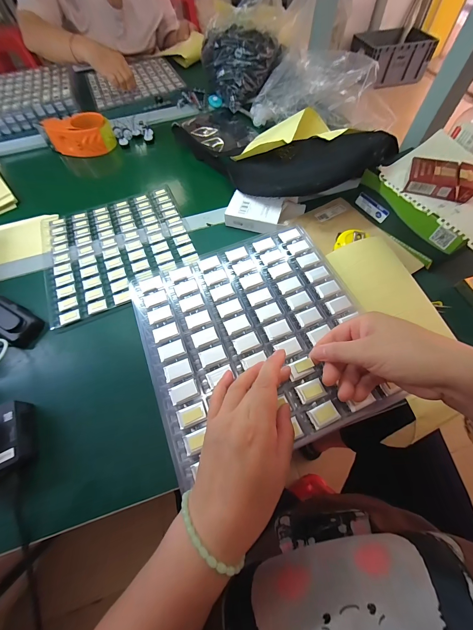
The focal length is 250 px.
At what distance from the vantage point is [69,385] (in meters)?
0.371

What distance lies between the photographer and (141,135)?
0.649 metres

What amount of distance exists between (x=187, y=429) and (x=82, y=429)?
0.178 m

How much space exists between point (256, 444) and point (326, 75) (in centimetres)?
69.0

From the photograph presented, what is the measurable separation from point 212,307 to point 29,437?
0.279 meters

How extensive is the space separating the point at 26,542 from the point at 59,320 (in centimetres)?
27.6

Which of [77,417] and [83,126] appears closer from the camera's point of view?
[77,417]

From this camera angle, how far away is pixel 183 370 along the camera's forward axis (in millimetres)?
293

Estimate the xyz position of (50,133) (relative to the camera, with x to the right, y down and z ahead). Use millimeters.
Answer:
(-440, -430, 601)

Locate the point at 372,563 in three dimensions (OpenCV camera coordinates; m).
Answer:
(0.116, 0.211, 0.216)

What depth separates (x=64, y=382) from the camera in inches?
14.66

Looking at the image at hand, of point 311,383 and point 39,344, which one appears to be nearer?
point 311,383

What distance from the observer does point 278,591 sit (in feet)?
0.721

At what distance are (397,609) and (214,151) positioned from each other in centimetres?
73.7

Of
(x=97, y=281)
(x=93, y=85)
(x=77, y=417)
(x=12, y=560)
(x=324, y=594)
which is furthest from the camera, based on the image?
(x=93, y=85)

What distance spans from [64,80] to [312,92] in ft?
2.202

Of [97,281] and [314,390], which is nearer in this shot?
[314,390]

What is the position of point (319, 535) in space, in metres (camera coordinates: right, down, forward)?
(0.101, 0.267, 0.308)

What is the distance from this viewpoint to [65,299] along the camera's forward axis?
0.418m

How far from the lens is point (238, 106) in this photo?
681 mm

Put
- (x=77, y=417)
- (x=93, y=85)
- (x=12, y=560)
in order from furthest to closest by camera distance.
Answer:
(x=93, y=85), (x=12, y=560), (x=77, y=417)

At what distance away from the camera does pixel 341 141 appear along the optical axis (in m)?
0.450

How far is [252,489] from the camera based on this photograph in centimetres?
19.2
